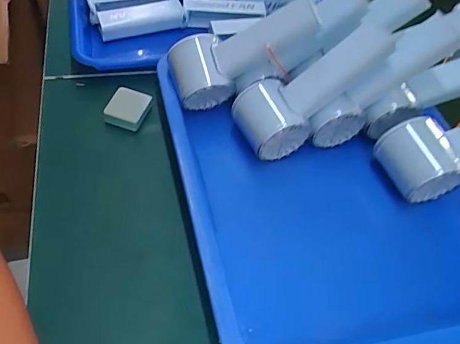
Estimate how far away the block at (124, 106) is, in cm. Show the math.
Opposite edges: (108, 102), (146, 115)
Actual span ≈ 4.1 cm
Apparent span = √((146 − 108)² + (115 − 102)²) = 40 px
Focal length ≈ 440 px
Distance from the camera = focal length × actual span ÷ apparent span = 440 × 4.1 ÷ 40 = 45.1 cm
